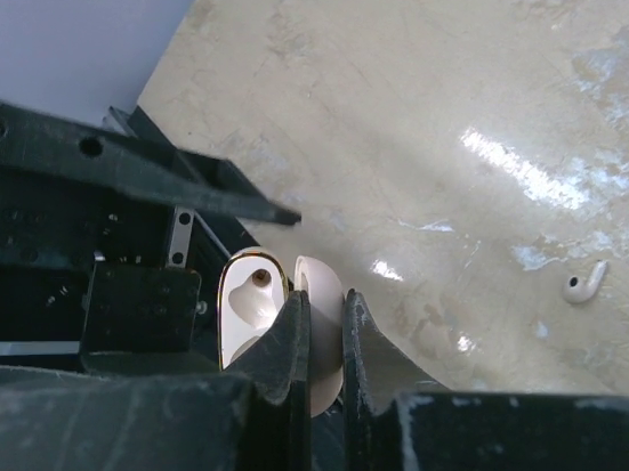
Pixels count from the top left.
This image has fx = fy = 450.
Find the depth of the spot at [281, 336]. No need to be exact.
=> 10 centimetres.
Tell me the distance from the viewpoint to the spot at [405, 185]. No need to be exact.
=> 36 centimetres.
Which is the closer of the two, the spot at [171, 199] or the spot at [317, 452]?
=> The spot at [171, 199].
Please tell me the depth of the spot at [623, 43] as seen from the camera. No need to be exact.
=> 28 centimetres.
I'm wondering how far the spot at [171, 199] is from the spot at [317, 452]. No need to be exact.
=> 27 centimetres.
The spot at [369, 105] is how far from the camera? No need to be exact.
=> 40 centimetres.
